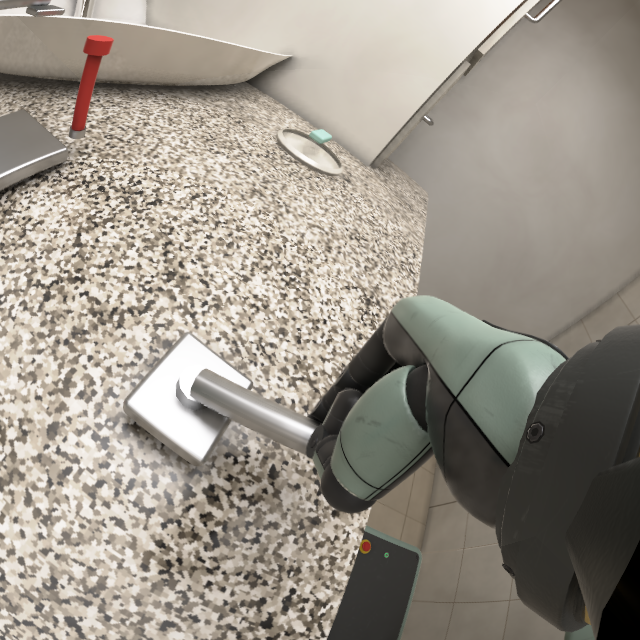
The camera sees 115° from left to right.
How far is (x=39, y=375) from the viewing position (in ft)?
0.481

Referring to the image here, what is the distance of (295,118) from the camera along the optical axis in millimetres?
675

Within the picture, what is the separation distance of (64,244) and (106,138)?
19.0 cm

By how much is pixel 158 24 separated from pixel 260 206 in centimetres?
90.9

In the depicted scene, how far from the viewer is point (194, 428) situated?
169mm

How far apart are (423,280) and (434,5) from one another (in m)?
1.183

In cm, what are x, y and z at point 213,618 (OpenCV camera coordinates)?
(-6.4, 18.0, 12.5)

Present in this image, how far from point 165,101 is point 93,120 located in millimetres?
162

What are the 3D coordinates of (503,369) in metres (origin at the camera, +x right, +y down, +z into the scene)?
(0.040, 0.011, 0.061)

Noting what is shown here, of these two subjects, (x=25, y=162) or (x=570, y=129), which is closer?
(x=25, y=162)

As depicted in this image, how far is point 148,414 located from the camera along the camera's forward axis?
0.517 ft

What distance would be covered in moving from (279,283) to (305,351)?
77 mm

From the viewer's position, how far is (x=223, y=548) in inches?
6.23

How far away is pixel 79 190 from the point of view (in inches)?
9.12

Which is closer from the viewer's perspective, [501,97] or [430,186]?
[501,97]

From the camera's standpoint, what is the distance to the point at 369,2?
47.0 centimetres

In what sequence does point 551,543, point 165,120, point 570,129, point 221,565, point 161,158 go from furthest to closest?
point 570,129, point 165,120, point 161,158, point 221,565, point 551,543

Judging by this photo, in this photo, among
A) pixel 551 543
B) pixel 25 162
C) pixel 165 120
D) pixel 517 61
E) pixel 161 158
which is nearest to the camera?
pixel 551 543

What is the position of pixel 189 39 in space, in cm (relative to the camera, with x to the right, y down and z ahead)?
(-19.2, -41.2, 31.2)

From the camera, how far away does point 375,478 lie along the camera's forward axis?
89mm

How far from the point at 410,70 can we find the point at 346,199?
0.393m

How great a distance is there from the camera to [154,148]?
1.069 ft
